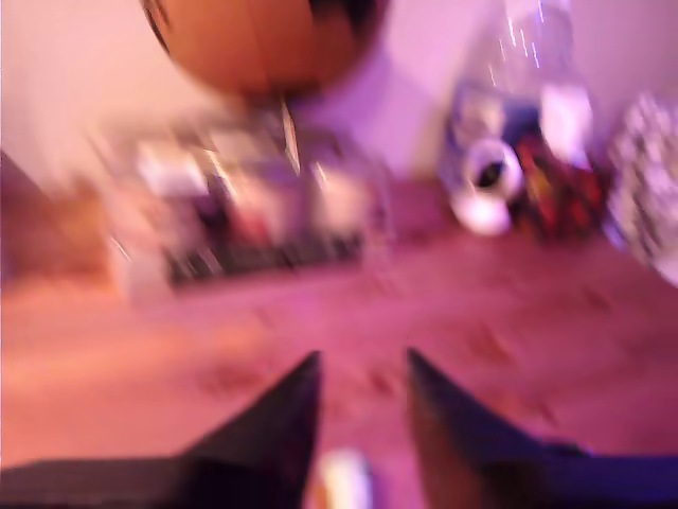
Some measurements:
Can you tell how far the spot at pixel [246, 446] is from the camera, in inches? ~3.3 in
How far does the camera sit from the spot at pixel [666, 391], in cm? ~46.8 cm
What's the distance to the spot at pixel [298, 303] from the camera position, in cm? ~51.1 cm
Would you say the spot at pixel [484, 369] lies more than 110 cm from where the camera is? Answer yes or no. No
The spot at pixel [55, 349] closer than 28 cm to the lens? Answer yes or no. No
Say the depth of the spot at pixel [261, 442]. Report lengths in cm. ~8.4 cm
